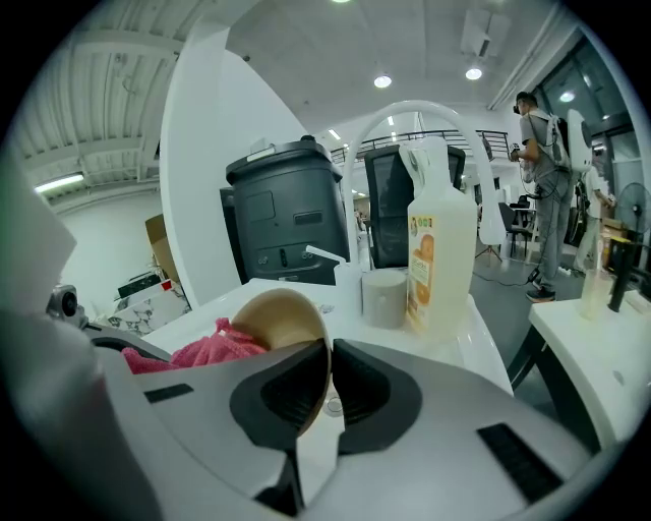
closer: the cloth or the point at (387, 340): The cloth.
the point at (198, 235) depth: 21.4 in.
